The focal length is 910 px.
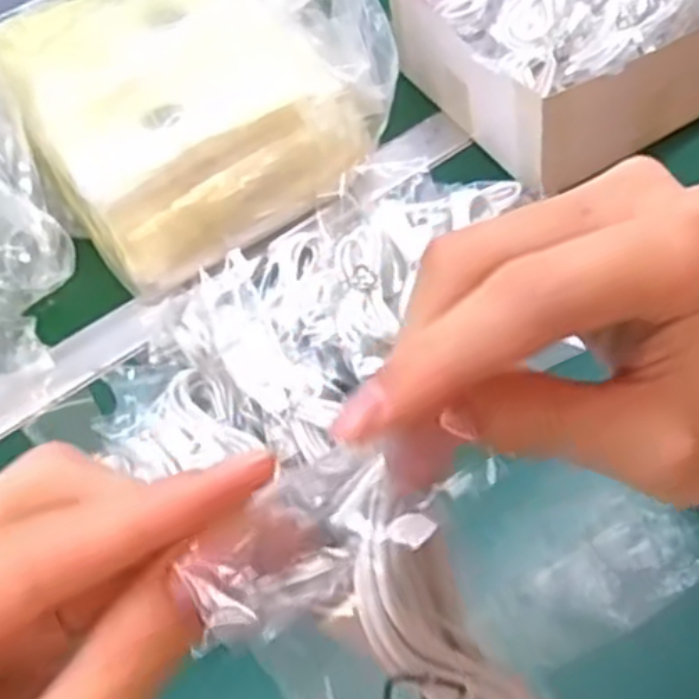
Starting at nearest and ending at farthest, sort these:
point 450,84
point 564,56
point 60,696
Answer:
1. point 60,696
2. point 564,56
3. point 450,84

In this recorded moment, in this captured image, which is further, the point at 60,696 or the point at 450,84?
the point at 450,84

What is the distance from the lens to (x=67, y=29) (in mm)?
628

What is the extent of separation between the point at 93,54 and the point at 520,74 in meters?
0.287

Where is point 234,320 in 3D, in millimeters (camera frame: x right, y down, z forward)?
(-65, -18, 534)

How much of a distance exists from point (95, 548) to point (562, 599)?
0.341 meters

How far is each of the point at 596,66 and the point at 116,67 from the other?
323mm

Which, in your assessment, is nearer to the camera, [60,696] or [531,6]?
[60,696]

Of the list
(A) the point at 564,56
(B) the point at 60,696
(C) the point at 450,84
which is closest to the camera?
(B) the point at 60,696

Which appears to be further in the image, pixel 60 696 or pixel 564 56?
pixel 564 56

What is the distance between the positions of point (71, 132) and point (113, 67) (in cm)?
5.6

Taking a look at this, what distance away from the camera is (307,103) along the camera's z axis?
0.573m

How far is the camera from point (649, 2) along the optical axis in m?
0.595

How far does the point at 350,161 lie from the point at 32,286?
0.713ft

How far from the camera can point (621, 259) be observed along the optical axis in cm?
17.2

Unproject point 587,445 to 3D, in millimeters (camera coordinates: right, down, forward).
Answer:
(51, 20, 191)

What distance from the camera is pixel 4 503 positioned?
19.1 centimetres

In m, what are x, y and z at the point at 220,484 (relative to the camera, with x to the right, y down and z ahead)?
(-0.024, 0.025, 0.181)

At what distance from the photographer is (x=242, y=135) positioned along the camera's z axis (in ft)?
1.872

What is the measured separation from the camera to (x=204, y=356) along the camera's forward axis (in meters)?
0.524

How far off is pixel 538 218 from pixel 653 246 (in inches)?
1.10

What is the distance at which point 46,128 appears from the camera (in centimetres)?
60.1

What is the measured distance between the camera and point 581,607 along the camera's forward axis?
455 millimetres
